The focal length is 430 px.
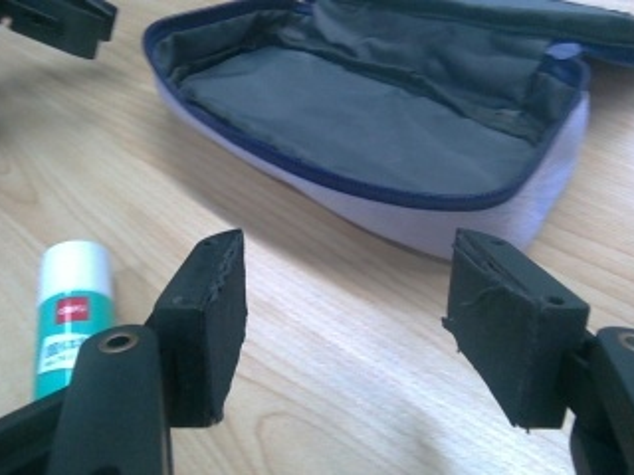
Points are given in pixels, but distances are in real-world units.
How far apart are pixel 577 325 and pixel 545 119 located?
0.162 m

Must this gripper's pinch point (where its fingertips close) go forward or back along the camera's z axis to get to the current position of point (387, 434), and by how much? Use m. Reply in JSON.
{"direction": "forward", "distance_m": 0.022}

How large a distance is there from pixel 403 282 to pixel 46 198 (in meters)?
0.187

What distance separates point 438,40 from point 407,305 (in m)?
0.156

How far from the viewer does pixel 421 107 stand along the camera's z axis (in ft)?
0.744

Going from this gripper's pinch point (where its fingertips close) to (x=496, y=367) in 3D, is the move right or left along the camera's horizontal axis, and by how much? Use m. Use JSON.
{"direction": "right", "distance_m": 0.026}

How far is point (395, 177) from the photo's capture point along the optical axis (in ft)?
0.629

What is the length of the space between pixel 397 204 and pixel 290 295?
5.6 centimetres

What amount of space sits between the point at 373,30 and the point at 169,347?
0.245m

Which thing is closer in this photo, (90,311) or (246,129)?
(90,311)

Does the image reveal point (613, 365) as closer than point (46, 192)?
Yes

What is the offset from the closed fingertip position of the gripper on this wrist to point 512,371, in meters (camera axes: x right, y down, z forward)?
(0.027, 0.017, -0.036)

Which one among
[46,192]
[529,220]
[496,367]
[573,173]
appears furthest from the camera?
[46,192]

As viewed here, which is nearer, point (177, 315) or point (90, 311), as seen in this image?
point (177, 315)

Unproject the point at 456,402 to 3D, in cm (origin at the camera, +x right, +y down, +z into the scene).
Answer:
(4.5, 5.3, 13.8)

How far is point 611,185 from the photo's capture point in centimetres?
19.0

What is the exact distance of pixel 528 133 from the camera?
204 millimetres

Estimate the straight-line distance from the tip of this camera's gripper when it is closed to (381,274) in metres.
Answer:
0.063

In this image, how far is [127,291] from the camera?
0.179m

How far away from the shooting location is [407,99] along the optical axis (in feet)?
0.765

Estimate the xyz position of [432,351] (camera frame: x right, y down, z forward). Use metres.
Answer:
(0.040, 0.039, 0.150)

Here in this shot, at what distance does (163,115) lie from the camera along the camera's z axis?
0.857ft

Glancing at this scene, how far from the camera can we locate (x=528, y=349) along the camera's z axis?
0.072 meters

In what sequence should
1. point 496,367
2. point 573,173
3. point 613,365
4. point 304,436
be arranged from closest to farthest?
point 613,365 < point 496,367 < point 304,436 < point 573,173

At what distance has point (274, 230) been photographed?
0.633 feet

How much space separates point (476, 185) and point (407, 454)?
0.362ft

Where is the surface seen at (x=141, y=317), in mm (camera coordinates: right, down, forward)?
(-70, 32, 170)
